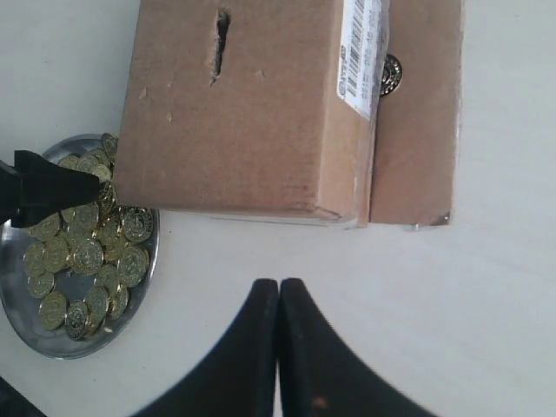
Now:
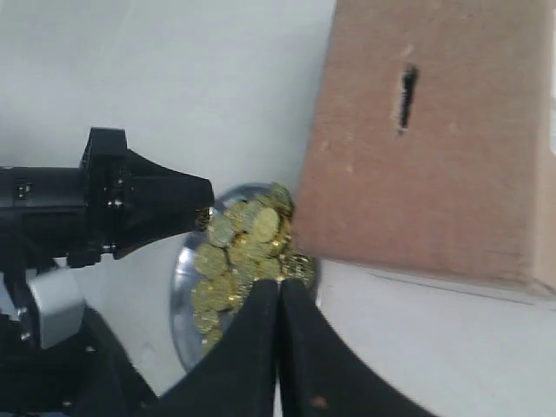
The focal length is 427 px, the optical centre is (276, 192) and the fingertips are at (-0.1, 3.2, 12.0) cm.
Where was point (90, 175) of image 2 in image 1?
out of view
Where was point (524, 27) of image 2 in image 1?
out of view
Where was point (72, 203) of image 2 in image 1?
out of view
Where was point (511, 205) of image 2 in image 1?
[302, 145]
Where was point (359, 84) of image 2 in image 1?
[175, 29]
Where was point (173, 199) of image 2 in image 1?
out of view
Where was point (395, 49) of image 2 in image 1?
out of view
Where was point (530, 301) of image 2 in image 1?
[325, 224]
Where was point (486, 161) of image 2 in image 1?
[285, 106]
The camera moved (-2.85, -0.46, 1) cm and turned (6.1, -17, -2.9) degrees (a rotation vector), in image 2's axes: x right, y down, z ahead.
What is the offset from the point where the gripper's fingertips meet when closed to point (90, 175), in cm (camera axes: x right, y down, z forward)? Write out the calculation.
Same point in image 1: out of view, so can't triangulate
Estimated depth ≈ 27.5 cm
Right of the camera = (x − centre x) × depth ÷ focal length = (90 − 276) × 27.5 ÷ 427 = -12.0 cm
Down from the camera = (y − centre y) × depth ÷ focal length = (175 − 192) × 27.5 ÷ 427 = -1.1 cm
From the fingertips = (right, down, depth) − fingertips = (-12.0, -1.1, 27.5) − (-0.1, 3.2, 12.0) = (-11.9, -4.3, 15.5) cm
Between the fingers? no
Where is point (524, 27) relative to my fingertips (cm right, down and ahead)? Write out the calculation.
Same point in image 1: out of view, so can't triangulate
Estimated depth ≈ 21.5 cm
Right of the camera ≈ 12.3 cm
Down from the camera ≈ -8.2 cm
From the fingertips = (right, down, depth) − fingertips = (12.3, -8.2, 21.5) − (-0.1, 3.2, 12.0) = (12.4, -11.4, 9.5) cm
Between the fingers? no
